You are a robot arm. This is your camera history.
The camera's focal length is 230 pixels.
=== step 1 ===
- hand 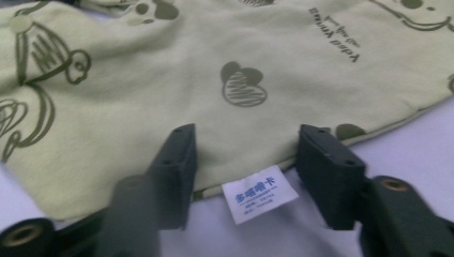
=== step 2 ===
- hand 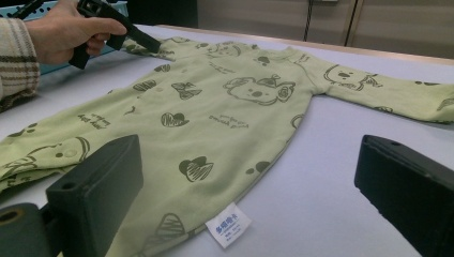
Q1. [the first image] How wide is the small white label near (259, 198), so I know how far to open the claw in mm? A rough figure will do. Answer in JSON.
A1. {"estimate_mm": 14}

